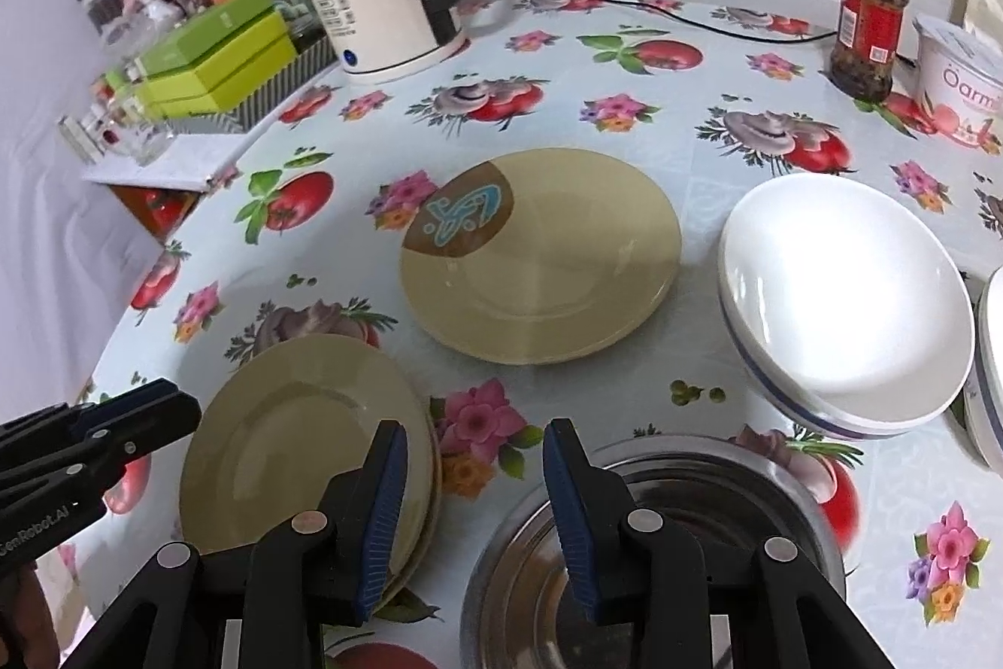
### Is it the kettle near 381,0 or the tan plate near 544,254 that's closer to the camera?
The tan plate

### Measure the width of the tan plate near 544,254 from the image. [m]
0.147 m

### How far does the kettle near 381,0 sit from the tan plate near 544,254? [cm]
32.2 cm

